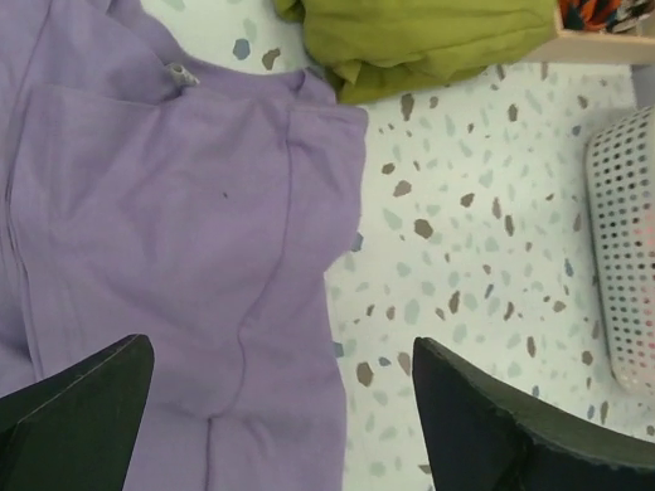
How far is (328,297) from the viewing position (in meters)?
0.353

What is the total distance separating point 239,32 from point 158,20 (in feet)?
0.186

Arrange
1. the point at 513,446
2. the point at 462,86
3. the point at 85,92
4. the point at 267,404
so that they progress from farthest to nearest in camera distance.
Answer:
the point at 462,86 > the point at 267,404 > the point at 85,92 > the point at 513,446

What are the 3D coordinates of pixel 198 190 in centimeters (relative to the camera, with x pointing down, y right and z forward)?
(-3.4, -8.1, 30.7)

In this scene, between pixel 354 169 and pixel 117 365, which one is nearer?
pixel 117 365

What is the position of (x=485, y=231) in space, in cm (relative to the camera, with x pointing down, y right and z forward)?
(-1.3, 14.4, 45.4)

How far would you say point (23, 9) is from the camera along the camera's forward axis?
261 mm

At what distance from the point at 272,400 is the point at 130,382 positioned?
0.207 metres

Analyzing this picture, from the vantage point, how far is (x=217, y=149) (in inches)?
12.44

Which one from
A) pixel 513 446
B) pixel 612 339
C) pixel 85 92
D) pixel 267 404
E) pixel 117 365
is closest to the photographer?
pixel 513 446

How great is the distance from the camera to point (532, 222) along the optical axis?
19.46 inches

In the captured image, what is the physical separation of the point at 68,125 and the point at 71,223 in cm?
5.5

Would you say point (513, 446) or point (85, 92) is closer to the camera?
point (513, 446)

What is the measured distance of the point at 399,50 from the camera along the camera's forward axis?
318 mm

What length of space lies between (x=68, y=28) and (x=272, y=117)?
13.2cm

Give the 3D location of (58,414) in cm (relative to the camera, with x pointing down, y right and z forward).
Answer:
(3.1, -5.0, 8.7)

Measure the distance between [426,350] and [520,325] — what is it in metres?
0.376

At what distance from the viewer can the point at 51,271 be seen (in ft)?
0.836

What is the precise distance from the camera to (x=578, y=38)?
0.471m

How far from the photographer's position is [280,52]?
0.350 m

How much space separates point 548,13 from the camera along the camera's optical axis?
402 mm

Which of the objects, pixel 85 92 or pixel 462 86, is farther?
pixel 462 86

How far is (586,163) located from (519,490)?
549mm
